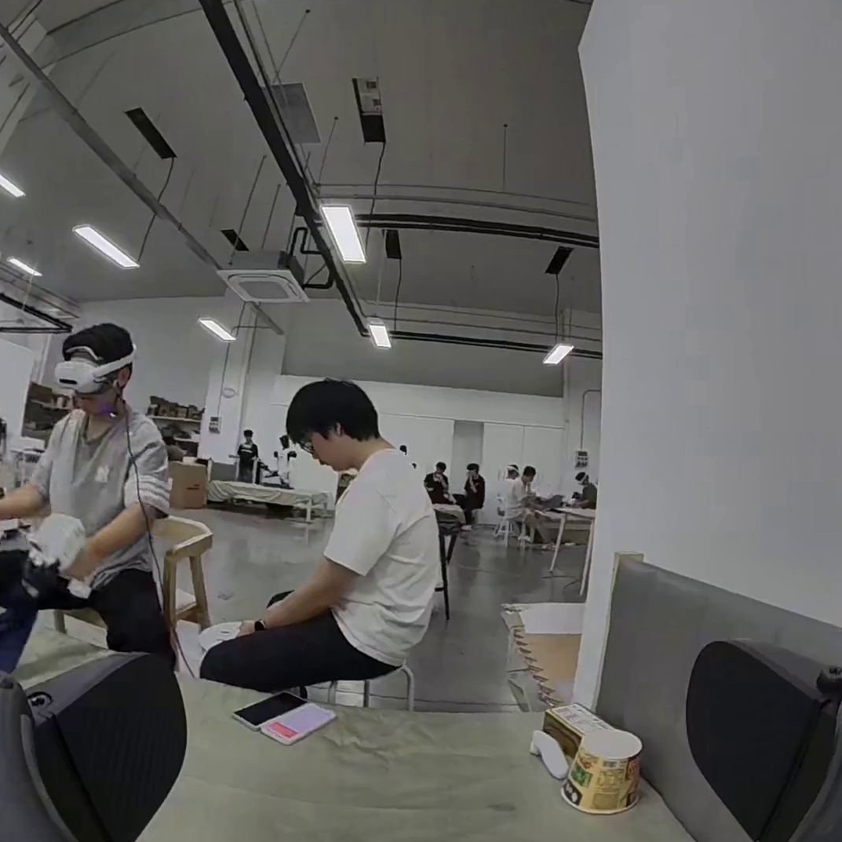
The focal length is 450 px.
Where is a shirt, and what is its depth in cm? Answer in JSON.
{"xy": [384, 537], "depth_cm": 102.2}
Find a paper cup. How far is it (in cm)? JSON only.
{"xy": [599, 784], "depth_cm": 51.8}
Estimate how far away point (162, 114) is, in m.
4.269
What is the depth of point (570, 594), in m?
3.993
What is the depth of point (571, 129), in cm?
458.2
